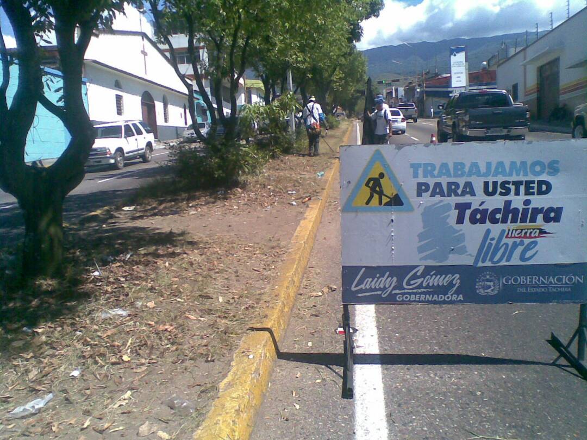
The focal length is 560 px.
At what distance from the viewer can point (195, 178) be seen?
37.4 ft

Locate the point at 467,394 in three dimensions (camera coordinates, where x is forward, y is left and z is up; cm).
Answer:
(402, -126, -126)

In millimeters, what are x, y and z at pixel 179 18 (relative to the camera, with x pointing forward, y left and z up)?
(10703, 2192, 3886)

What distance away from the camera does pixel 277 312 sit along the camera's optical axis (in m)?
5.12

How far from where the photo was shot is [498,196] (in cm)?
436

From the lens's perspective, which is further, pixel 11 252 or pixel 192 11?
pixel 192 11

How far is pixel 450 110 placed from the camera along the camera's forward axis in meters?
20.3

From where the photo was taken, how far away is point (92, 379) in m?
4.02

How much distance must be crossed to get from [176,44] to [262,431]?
5807cm

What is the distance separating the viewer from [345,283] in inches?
178

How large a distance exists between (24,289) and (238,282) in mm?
2112

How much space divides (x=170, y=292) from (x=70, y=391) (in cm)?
178

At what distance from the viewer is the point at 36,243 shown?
554 cm

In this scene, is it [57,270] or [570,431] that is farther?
[57,270]

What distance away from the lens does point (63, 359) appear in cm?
428

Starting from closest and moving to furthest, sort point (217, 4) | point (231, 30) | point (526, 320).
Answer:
point (526, 320) → point (217, 4) → point (231, 30)

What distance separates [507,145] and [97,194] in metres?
11.9

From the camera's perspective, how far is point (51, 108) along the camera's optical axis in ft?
19.7

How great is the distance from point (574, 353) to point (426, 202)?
1.82m

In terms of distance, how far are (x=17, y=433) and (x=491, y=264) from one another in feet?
11.7

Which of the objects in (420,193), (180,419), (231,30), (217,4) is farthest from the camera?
(231,30)

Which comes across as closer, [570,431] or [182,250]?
[570,431]

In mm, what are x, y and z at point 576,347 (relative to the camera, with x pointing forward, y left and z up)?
(4621, -2355, -1064)
